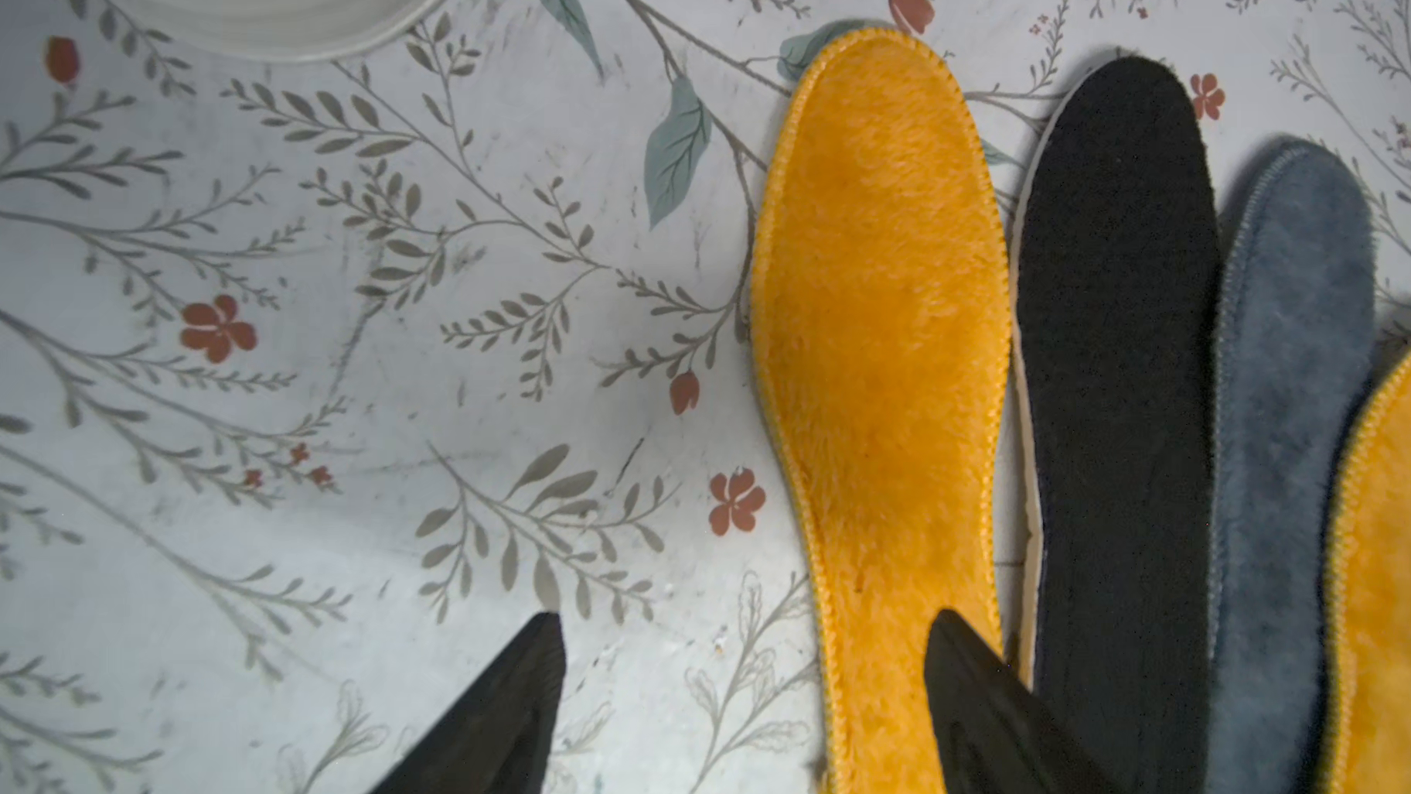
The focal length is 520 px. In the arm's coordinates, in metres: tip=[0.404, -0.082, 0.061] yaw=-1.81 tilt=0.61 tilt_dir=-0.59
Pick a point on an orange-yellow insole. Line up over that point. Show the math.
Orange-yellow insole: at (878, 265)
Spot straight below the gripper: (703, 562)
Gap right in the picture ≈ 0.049 m
Gap up in the picture ≈ 0.076 m
Picture right, in the arm's axes = (cos(yaw), sin(yaw)) = (cos(-1.81), sin(-1.81)) = (-0.237, -0.972)
Picture up, in the arm's axes = (-sin(yaw), cos(yaw)) = (0.972, -0.237)
Move = gap right · picture right + gap up · picture up = 0.049 · (-0.237, -0.972) + 0.076 · (0.972, -0.237) = (0.062, -0.066) m
Goal = tip + move = (0.404, -0.082) + (0.062, -0.066) = (0.466, -0.148) m
Distance to move = √(0.062² + (-0.066)²) = 0.091 m
Lined up to begin with (within 0.02 m)? 0.091 ≥ 0.02, so no
